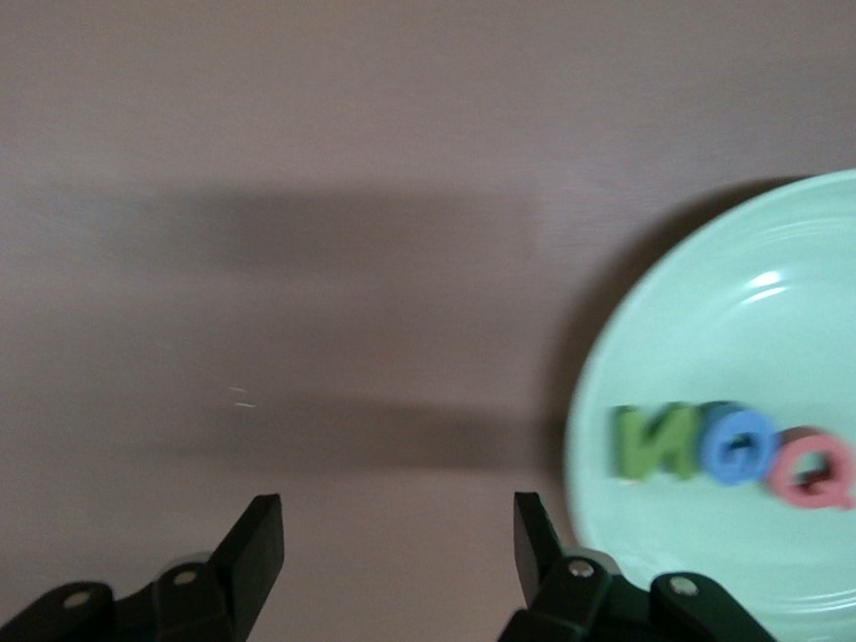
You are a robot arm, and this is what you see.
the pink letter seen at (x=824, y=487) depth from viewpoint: 20.3 cm
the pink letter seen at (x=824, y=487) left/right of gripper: right
